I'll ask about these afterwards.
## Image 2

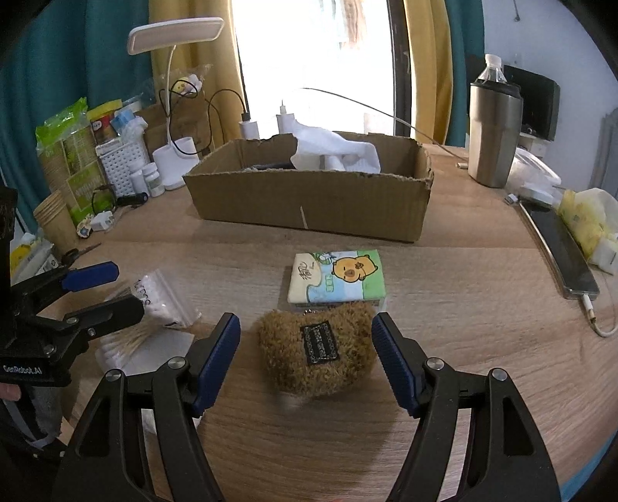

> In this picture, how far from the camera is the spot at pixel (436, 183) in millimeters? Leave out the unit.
293
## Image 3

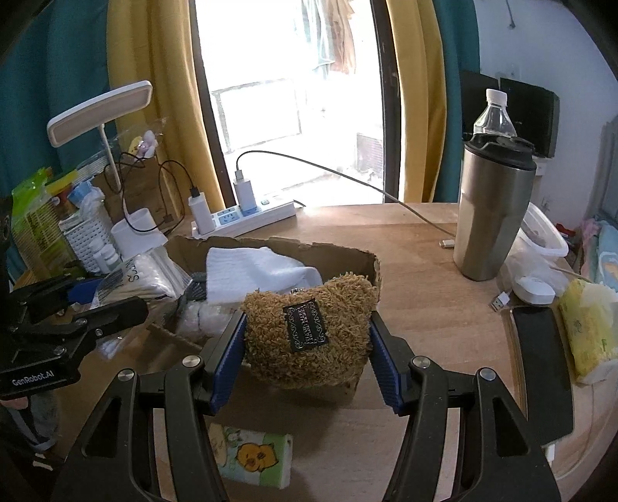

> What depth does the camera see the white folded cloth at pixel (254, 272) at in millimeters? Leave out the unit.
198
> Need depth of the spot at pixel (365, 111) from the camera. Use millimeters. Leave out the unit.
1249
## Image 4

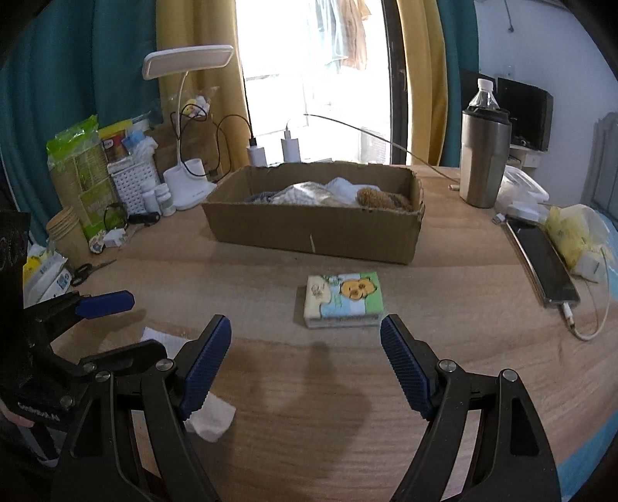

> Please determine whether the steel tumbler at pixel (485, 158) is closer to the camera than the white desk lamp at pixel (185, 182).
yes
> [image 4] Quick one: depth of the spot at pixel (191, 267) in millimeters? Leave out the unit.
283
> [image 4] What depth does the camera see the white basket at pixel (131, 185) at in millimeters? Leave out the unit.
389
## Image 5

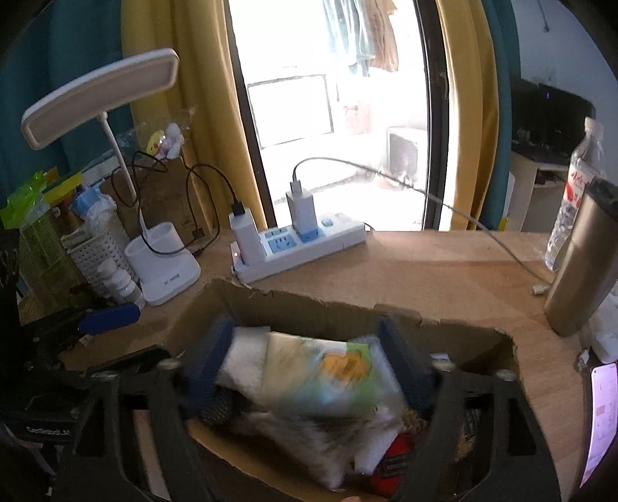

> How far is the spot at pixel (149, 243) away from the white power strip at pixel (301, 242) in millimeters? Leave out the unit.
225
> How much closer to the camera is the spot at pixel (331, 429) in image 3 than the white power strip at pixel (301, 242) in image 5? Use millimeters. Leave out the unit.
165
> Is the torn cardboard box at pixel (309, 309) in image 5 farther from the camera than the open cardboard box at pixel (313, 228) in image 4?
no
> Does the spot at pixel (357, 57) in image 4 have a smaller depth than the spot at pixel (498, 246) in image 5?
no
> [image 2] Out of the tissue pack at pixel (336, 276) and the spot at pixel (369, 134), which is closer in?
tissue pack at pixel (336, 276)
